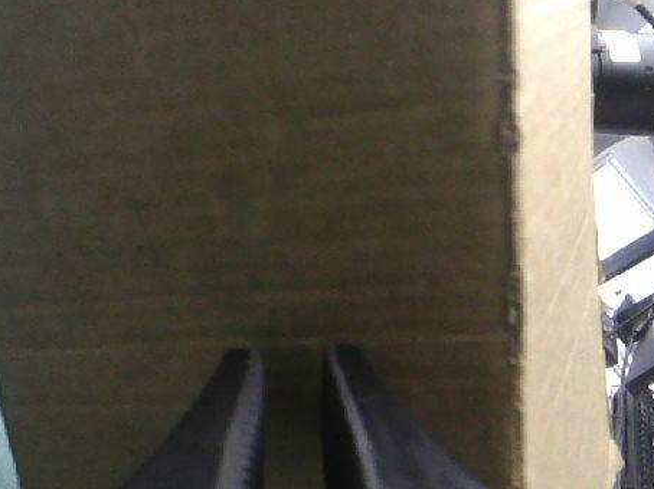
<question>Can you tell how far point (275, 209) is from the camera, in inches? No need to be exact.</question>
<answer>5</answer>
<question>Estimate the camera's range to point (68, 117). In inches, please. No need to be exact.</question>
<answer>5</answer>
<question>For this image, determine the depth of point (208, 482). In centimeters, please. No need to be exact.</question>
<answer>8</answer>
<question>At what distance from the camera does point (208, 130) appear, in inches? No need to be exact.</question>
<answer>5</answer>
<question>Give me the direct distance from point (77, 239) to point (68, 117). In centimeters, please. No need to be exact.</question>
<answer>2</answer>
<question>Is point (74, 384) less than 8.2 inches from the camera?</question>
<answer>Yes</answer>
